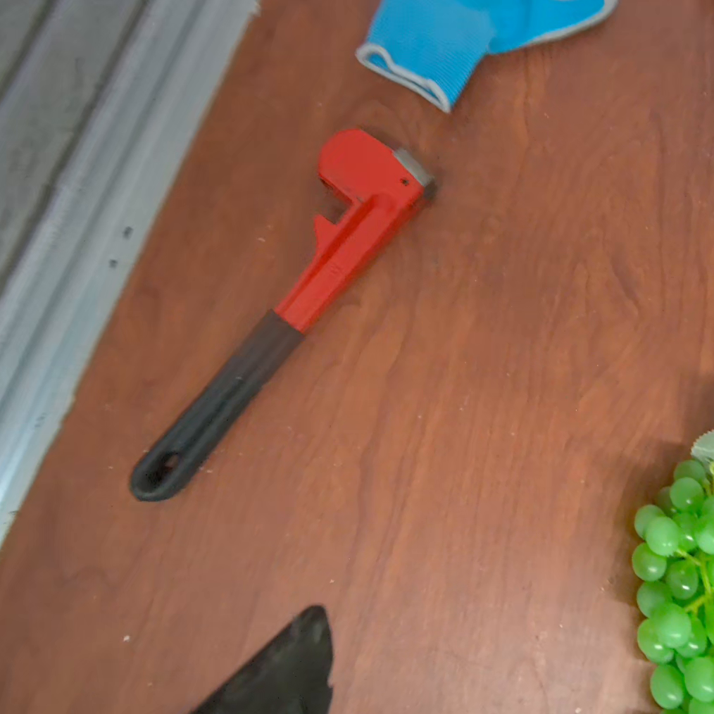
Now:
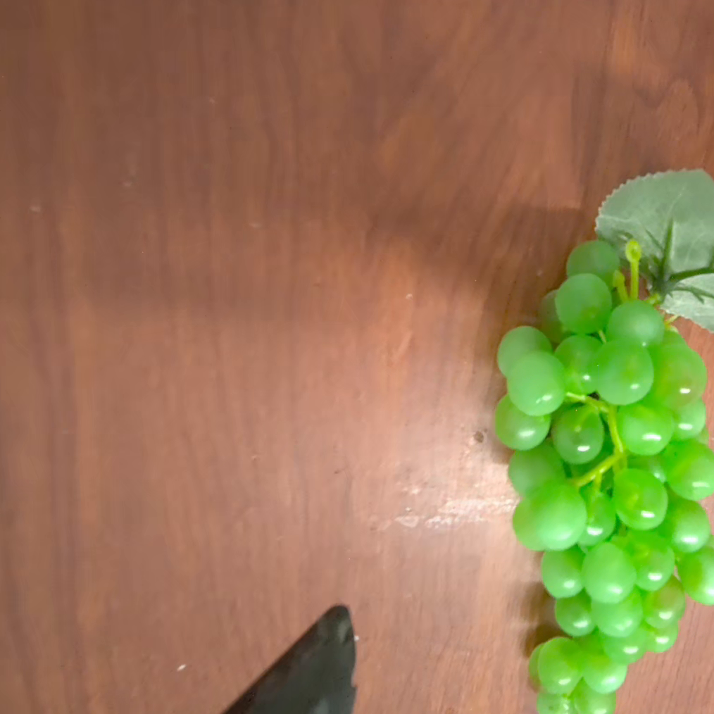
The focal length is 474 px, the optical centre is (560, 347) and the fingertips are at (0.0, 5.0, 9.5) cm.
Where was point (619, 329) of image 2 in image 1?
[708, 510]
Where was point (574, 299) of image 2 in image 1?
[680, 492]
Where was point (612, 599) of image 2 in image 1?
[707, 697]
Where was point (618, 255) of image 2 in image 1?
[705, 470]
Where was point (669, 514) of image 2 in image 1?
out of view
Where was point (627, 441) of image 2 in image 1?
out of view
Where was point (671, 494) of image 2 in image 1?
out of view
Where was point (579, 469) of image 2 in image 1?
[683, 602]
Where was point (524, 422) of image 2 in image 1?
[652, 561]
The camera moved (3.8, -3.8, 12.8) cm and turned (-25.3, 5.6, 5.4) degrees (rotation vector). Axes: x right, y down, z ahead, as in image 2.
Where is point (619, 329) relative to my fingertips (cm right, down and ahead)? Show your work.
Same point in image 1: (708, 510)
Lens distortion: small, but non-square pixels can throw off triangulation
Estimated depth ≈ 14.7 cm
Right of the camera = (x - centre x) * depth / focal length = (619 - 560) * 14.7 / 474 = 1.8 cm
Down from the camera = (y - centre y) * depth / focal length = (329 - 347) * 14.7 / 474 = -0.6 cm
Offset = (right, down, depth) - fingertips = (1.8, -0.6, 14.7) - (0.0, 5.0, 9.5) = (1.8, -5.6, 5.2) cm
Is that point where the fingertips would close? no
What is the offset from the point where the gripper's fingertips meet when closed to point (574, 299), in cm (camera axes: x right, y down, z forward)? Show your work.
Same point in image 1: (680, 492)
Lens distortion: small
With the camera's turn undone = (680, 492) rotated by (25.3, -5.6, -5.4) degrees = (631, 268)
Parallax in x = 631 - 574 = 57 px
Pixels from centre = 631 - 560 = 71 px
Depth = (focal length * move right - pixels from centre * move ahead) / parallax = (474 * 3.8 - 71 * 12.8) / 57 = (1801.2 - 908.8) / 57 = 892.4 / 57 = 15.7 cm
Right of the camera = (x - centre x) * depth / focal length = (574 - 560) * 15.7 / 474 = 0.5 cm
Down from the camera = (y - centre y) * depth / focal length = (299 - 347) * 15.7 / 474 = -1.6 cm
Offset = (right, down, depth) - fingertips = (0.5, -1.6, 15.7) - (0.0, 5.0, 9.5) = (0.5, -6.6, 6.2) cm
Is that point where the fingertips would close? no
